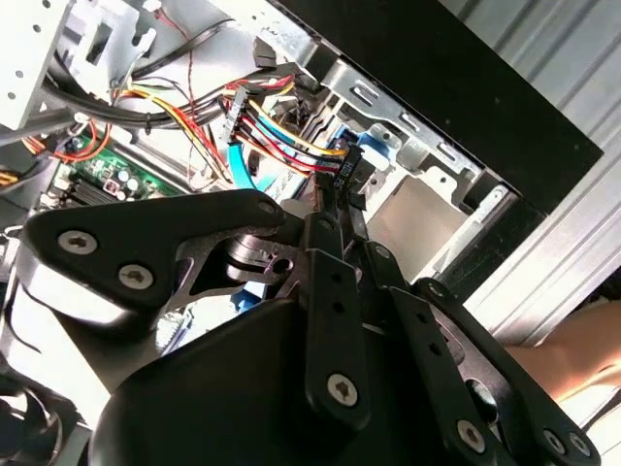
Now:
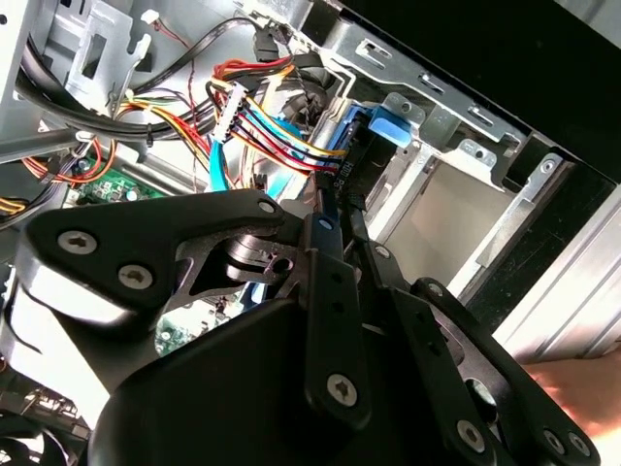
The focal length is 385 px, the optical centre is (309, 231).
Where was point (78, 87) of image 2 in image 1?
[81, 73]
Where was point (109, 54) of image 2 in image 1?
[114, 44]
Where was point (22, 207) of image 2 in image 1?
[14, 179]
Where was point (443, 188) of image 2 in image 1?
[413, 194]
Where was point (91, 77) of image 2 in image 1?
[95, 63]
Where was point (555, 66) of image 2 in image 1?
[508, 119]
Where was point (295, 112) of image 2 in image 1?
[285, 111]
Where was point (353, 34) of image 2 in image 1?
[348, 75]
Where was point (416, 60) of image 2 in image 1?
[398, 102]
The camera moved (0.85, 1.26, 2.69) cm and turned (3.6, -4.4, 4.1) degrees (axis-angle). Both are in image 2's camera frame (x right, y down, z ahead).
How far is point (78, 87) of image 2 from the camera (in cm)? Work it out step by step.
Same point in image 1: (81, 73)
Lens distortion: small
With the camera's turn undone = (81, 73) rotated by (-3.6, 4.4, -4.1) degrees = (115, 121)
Parallax in x = 115 - 78 = 37 px
Pixels from centre = 115 - 309 = -194 px
Depth = (focal length * move right - pixels from centre * move ahead) / parallax = (385 * 0.85 - (-194) * 2.69) / 37 = (327.25 - (-521.86)) / 37 = 849.11 / 37 = 22.9 cm
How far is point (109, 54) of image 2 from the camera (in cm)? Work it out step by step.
Same point in image 1: (114, 44)
Lens distortion: small
With the camera's turn undone = (114, 44) rotated by (-3.6, 4.4, -4.1) degrees = (143, 91)
Parallax in y = 91 - 54 = 37 px
Pixels from centre = 91 - 231 = -140 px
Depth = (focal length * move down - pixels from centre * move ahead) / parallax = (385 * 1.26 - (-140) * 2.69) / 37 = (485.1 - (-376.6)) / 37 = 861.7 / 37 = 23.3 cm
